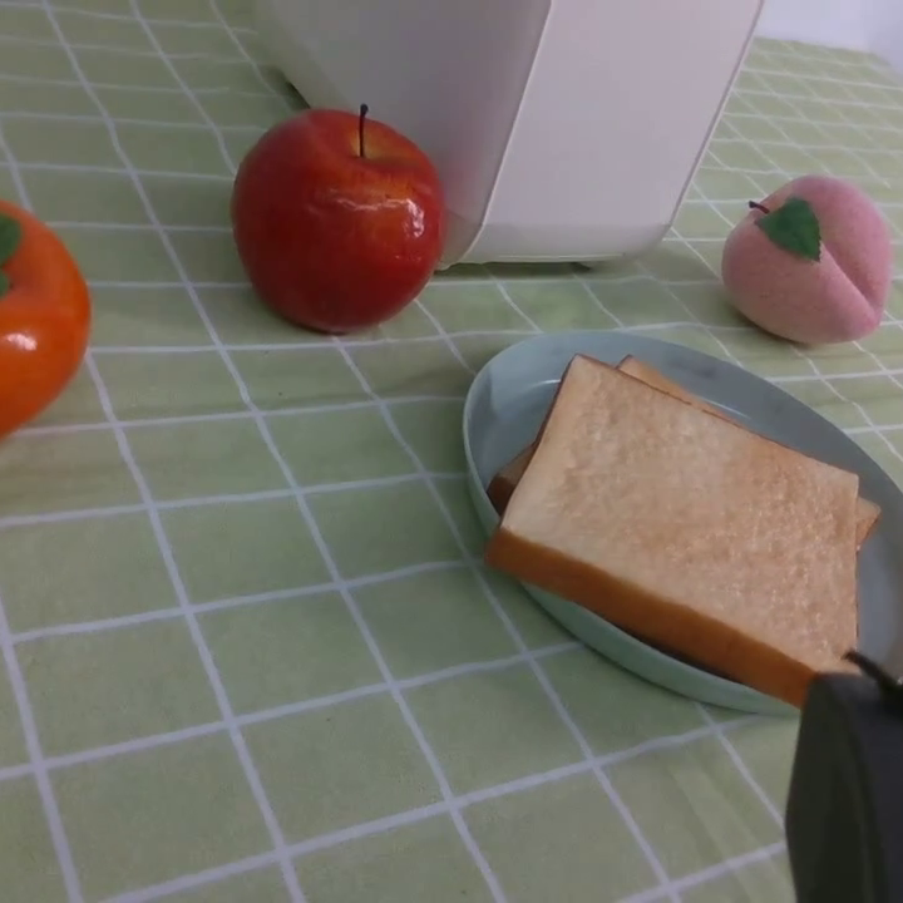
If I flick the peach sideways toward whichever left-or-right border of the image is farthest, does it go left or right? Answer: left
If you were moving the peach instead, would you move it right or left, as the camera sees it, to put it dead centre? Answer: left
